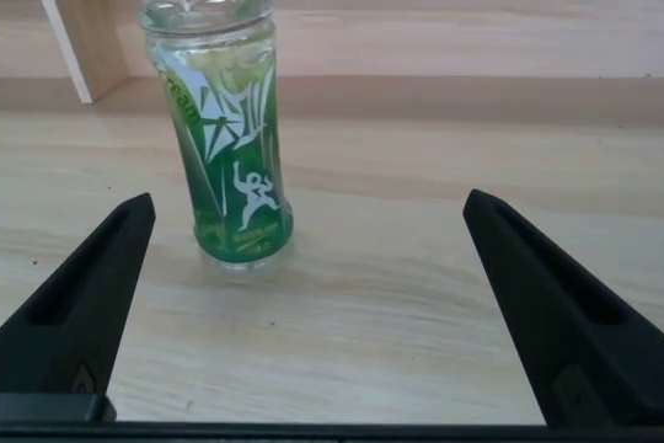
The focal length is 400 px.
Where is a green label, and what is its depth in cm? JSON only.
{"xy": [223, 100], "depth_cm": 19.3}
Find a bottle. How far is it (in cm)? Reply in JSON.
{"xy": [212, 36], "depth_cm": 17.3}
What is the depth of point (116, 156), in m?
0.44
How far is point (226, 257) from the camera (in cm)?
26.2
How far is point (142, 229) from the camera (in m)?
0.11
